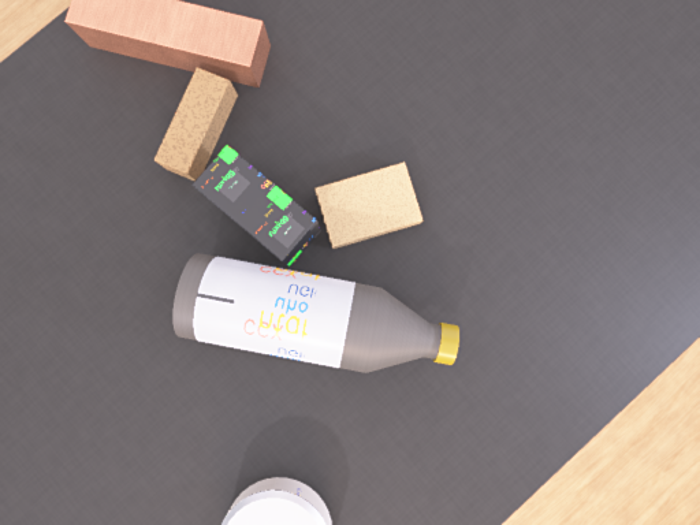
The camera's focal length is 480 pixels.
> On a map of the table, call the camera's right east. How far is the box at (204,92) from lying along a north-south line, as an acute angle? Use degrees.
23°
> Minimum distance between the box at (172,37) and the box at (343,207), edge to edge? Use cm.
10.4cm
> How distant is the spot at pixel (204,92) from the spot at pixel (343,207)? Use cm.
14.3cm
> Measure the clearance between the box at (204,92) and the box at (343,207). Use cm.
9.5cm
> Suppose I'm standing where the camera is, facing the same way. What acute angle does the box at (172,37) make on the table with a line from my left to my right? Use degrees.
14°
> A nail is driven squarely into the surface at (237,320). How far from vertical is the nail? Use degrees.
18°
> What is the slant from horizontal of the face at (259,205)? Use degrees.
0°
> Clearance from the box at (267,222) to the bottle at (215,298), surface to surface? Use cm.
0.4cm
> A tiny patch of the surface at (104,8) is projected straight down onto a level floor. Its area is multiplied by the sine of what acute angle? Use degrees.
90°
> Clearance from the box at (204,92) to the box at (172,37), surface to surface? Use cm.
0.7cm
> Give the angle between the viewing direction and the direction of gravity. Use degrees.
5°
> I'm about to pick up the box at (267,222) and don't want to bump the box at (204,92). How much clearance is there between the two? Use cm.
1.8cm
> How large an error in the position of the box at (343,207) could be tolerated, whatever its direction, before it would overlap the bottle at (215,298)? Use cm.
2.8cm
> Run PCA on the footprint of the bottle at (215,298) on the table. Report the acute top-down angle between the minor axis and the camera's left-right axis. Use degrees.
79°
